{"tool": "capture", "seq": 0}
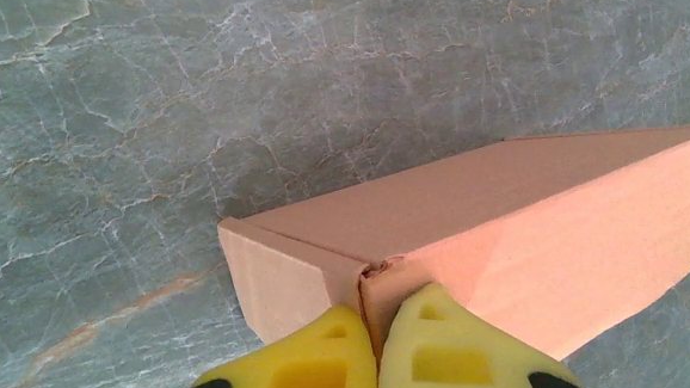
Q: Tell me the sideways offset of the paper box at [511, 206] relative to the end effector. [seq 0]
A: right: 3.1 centimeters
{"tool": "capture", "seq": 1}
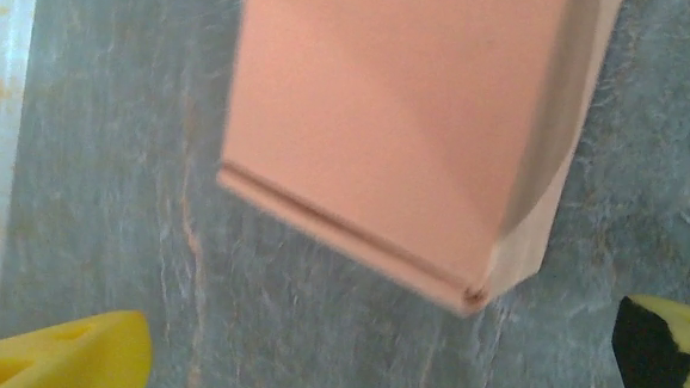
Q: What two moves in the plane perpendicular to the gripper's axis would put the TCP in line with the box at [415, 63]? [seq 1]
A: right: 0.8 centimeters and up: 4.1 centimeters
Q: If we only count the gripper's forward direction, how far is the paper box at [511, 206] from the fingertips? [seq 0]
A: about 2.5 centimeters
